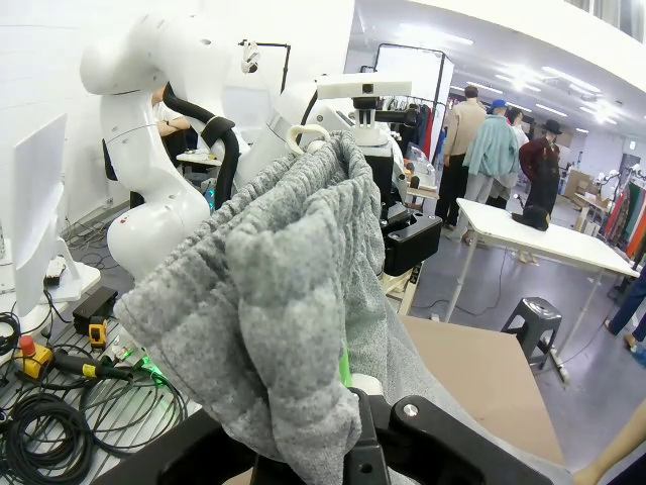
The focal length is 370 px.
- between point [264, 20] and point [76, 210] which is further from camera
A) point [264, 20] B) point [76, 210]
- A)
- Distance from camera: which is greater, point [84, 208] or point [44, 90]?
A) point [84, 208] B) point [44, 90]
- A)
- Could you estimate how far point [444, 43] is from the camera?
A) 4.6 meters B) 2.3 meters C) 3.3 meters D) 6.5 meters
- A)
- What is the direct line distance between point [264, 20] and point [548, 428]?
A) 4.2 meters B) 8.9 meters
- A)
